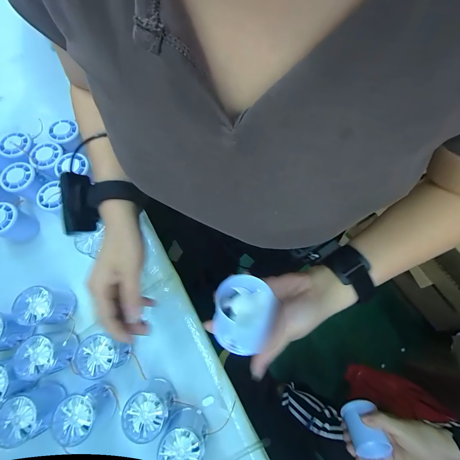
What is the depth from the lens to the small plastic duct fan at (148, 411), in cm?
32.2
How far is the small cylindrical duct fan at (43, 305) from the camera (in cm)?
36.6
